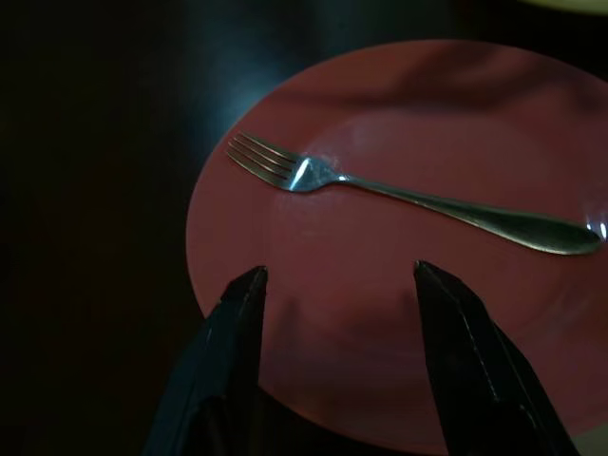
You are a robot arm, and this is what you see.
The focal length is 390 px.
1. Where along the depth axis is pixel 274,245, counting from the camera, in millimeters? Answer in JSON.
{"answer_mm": 186}
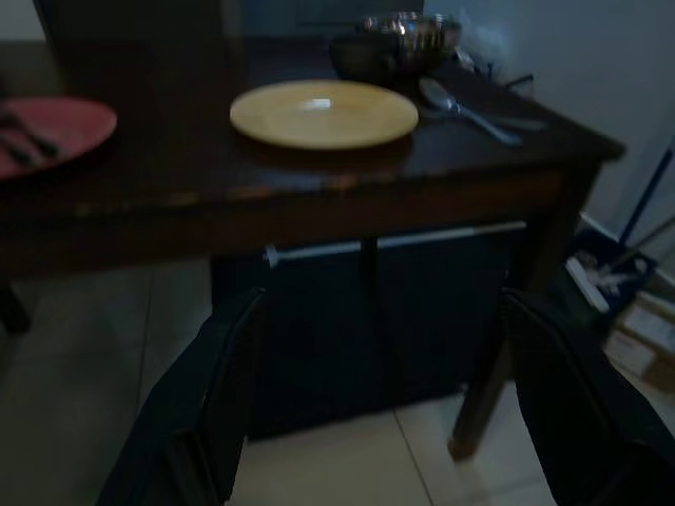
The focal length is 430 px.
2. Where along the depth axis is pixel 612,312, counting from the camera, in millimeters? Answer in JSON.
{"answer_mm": 1110}
